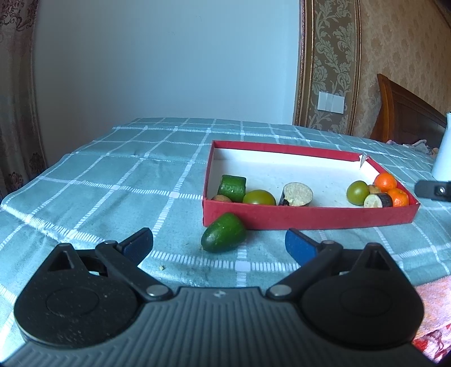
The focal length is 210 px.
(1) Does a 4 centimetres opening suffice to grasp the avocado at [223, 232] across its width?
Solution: yes
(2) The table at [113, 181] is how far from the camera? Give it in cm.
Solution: Close to 28.8 centimetres.
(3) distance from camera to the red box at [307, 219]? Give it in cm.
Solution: Roughly 19.9 centimetres from the viewpoint.
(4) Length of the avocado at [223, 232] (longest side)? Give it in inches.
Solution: Maybe 1.6 inches.
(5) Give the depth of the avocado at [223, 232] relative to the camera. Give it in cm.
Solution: Estimated at 17.5 centimetres.
